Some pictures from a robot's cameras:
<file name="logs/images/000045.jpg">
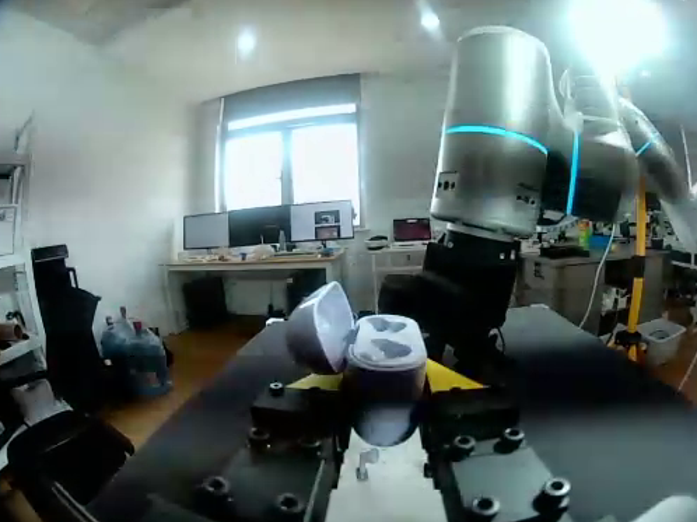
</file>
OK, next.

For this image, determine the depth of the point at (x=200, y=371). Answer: 6.2 feet.
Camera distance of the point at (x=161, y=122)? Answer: 7.6 feet.
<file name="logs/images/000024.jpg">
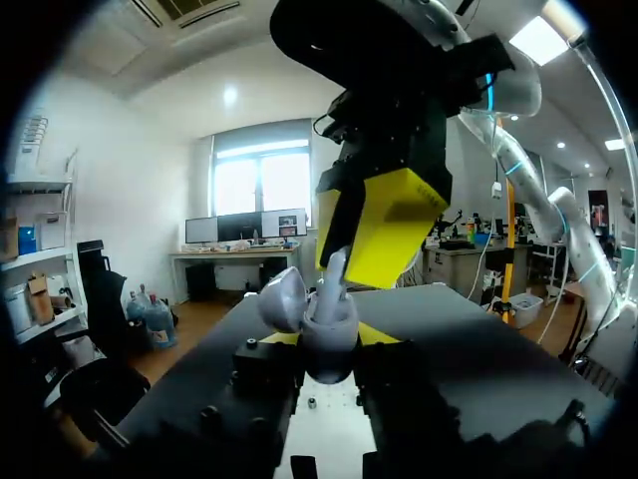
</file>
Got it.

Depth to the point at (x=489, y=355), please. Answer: 0.8 feet.
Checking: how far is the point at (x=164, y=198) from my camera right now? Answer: 7.0 feet.
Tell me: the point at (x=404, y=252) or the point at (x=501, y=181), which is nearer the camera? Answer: The point at (x=404, y=252).
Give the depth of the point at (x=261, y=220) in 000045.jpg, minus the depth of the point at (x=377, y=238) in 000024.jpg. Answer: 8.4 feet.
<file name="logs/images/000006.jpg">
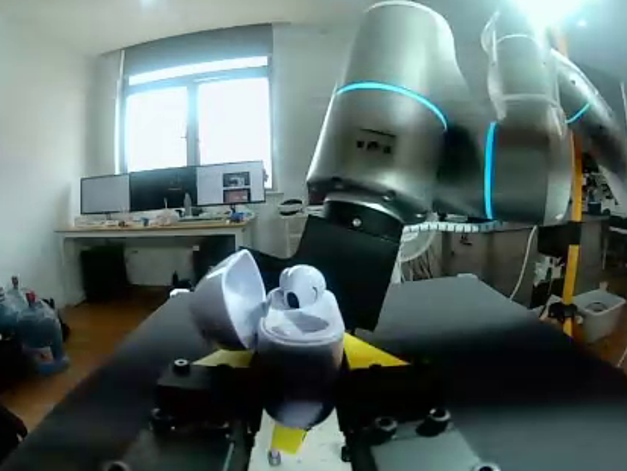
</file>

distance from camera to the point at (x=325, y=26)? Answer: 8.5 feet.
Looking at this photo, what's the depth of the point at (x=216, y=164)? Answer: 8.1 feet.
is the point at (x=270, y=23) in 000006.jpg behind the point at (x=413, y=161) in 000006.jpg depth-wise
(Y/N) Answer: Y.
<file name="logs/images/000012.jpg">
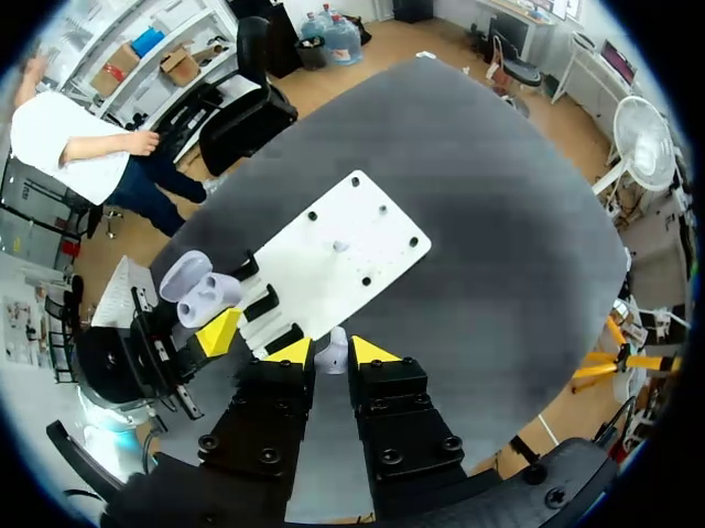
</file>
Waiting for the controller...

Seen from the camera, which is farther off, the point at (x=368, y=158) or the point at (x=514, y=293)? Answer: The point at (x=368, y=158).
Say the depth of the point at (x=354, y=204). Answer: 1.1 feet.
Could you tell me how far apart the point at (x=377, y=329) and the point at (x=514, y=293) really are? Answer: 0.7 feet.
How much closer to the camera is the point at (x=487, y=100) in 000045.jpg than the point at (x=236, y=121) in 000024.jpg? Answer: 7.3 feet.
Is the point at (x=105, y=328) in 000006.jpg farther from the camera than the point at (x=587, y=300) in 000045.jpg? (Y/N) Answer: Y.
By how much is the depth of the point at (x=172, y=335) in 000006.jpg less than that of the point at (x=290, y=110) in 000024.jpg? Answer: 6.3 feet.
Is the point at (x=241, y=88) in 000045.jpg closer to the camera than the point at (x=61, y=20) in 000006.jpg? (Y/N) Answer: N.
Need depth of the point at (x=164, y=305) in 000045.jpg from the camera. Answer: 8.2 feet.
